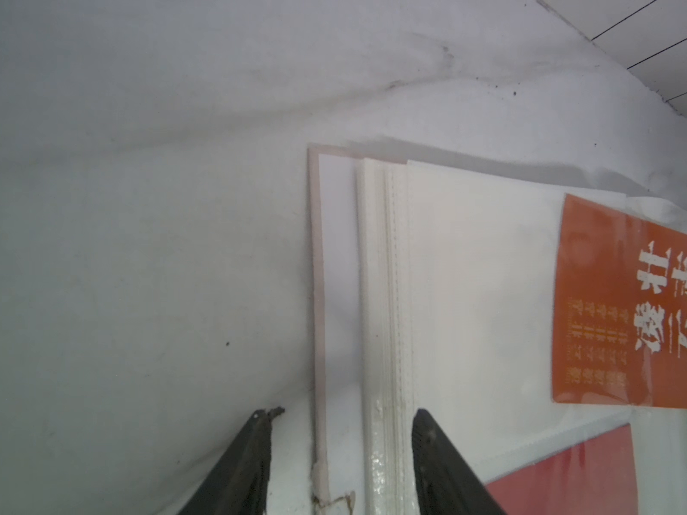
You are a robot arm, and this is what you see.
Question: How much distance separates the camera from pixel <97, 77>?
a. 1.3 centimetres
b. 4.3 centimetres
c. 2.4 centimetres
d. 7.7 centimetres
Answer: d. 7.7 centimetres

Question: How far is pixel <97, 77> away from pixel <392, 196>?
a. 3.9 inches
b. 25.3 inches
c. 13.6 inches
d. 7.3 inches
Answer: a. 3.9 inches

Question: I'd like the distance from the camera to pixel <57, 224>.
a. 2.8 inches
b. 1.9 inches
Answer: a. 2.8 inches

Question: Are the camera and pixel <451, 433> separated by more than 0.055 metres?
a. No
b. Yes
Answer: b. Yes

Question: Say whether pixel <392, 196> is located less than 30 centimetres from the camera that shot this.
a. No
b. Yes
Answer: b. Yes

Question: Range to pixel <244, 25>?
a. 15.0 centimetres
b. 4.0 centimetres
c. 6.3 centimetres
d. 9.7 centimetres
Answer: d. 9.7 centimetres

